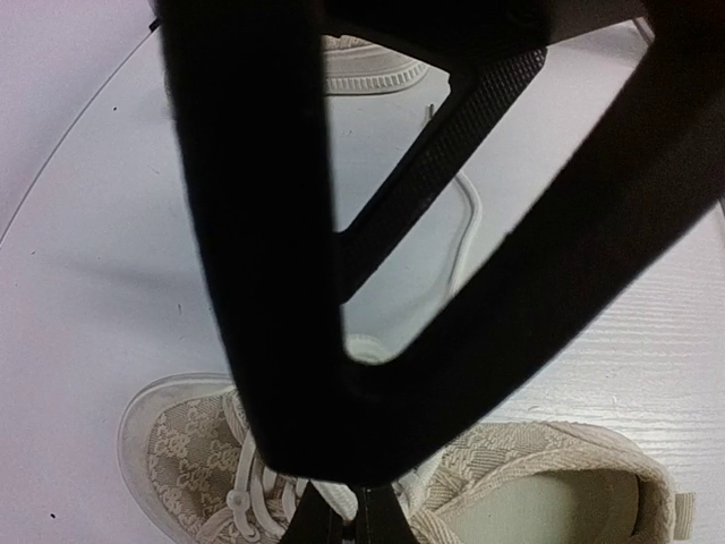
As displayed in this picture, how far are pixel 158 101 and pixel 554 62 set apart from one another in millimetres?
417

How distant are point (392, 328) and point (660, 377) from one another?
15.6 cm

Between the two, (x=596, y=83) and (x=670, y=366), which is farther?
(x=596, y=83)

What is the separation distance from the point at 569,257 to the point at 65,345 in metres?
0.33

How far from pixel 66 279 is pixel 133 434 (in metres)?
0.21

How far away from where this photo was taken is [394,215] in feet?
0.27

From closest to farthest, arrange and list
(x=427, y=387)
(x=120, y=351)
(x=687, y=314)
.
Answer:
(x=427, y=387), (x=687, y=314), (x=120, y=351)

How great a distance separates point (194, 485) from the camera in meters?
0.14

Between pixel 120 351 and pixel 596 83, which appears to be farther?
pixel 596 83

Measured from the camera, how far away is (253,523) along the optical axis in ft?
0.40

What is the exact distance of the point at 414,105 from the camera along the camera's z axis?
0.931ft

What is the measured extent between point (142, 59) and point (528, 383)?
614 millimetres

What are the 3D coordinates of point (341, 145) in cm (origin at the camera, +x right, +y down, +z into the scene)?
(-0.8, -8.8, 27.7)

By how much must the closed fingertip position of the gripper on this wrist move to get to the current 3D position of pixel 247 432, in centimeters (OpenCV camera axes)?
(-4.3, 1.6, 4.8)

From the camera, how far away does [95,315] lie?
249mm

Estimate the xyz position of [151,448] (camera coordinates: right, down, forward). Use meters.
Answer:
(-0.089, 0.081, 0.142)

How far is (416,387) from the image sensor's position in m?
0.04

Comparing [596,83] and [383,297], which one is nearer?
[383,297]

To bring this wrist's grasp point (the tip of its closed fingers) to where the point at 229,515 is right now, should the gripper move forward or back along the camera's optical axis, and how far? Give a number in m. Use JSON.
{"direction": "forward", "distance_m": 0.031}

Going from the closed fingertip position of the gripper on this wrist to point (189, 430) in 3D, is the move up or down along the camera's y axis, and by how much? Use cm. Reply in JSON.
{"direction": "down", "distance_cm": 2.0}

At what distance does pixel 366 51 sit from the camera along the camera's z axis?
0.26 m

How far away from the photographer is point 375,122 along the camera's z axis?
0.924 feet

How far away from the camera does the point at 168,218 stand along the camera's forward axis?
279mm

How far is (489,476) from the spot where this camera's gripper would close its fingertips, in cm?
4.2

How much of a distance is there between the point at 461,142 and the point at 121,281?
0.27m

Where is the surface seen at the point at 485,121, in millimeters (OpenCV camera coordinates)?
(30, -32, 80)

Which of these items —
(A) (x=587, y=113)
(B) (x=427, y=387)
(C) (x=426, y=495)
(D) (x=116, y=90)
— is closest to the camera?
(B) (x=427, y=387)
